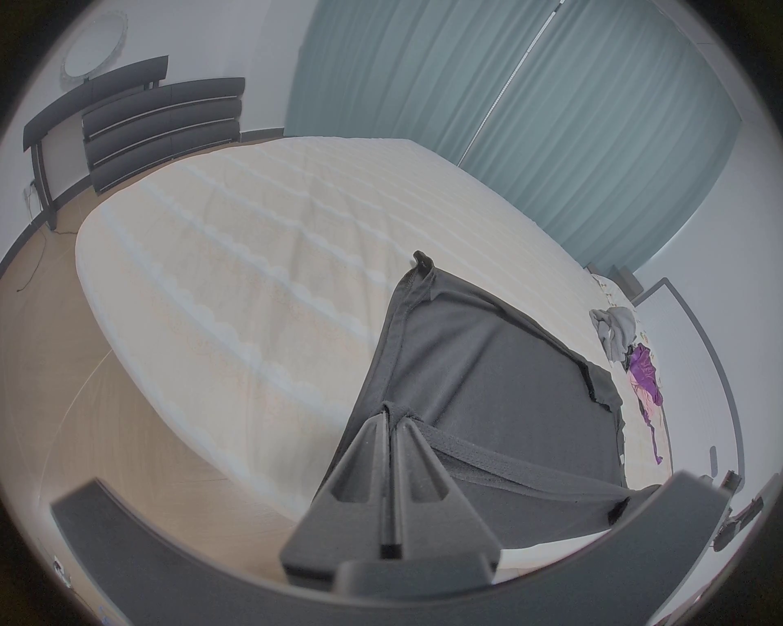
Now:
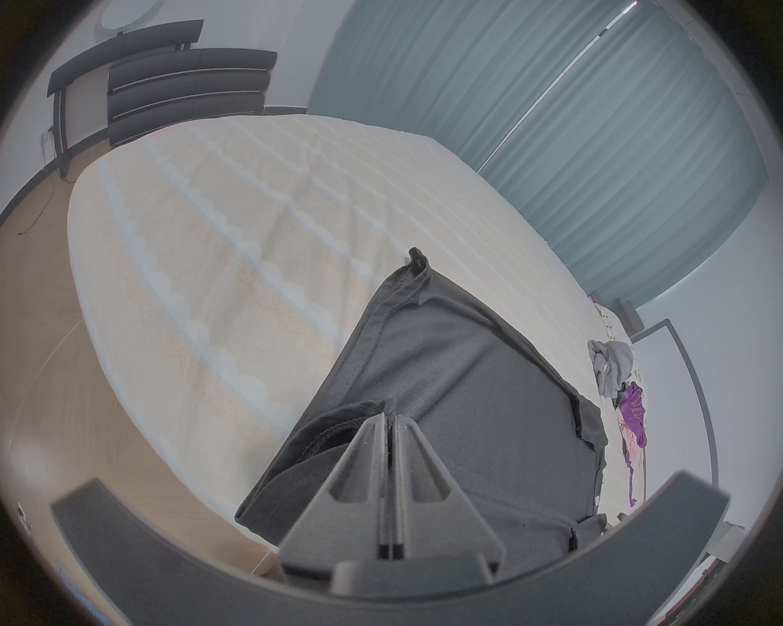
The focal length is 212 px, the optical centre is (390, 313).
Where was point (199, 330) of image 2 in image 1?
[249, 350]
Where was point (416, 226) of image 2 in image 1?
[414, 230]
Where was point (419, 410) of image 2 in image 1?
[446, 392]
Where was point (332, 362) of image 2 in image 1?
[369, 360]
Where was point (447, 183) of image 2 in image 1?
[433, 183]
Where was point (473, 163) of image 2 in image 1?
[452, 157]
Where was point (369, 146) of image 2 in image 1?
[355, 160]
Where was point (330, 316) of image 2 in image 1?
[360, 321]
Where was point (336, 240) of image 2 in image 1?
[349, 255]
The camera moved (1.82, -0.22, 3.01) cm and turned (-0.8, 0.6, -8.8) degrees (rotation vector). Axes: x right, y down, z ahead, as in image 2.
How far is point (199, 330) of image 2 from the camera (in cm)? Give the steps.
Match in image 1: (249, 350)
Lens distortion: too large to triangulate
Depth by eye ≈ 11.7 cm
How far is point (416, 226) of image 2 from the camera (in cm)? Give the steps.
Match in image 1: (414, 230)
Lens distortion: small
Corrected for the turn = (414, 230) rotated by (0.8, -0.6, 8.8) degrees = (425, 231)
Disparity in x = 425 − 416 = 9 px, too small to triangulate
Depth by eye ≈ 31.7 cm
